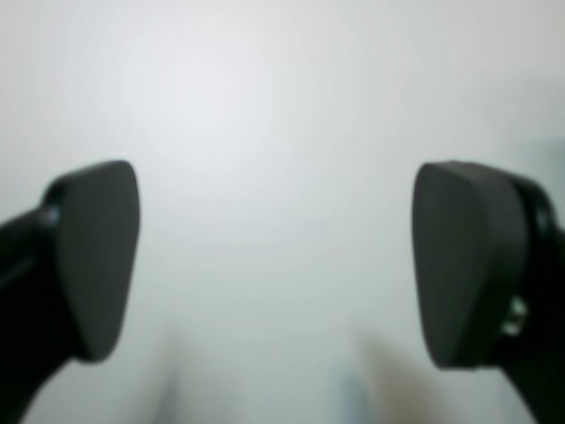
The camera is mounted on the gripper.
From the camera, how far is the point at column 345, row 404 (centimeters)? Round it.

22 centimeters

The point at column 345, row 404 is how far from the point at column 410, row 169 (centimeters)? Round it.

11 centimeters

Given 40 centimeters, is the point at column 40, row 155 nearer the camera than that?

yes

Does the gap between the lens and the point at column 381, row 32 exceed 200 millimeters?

yes

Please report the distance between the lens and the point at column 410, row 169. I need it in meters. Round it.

0.23 meters

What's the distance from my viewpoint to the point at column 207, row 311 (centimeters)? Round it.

22 centimeters

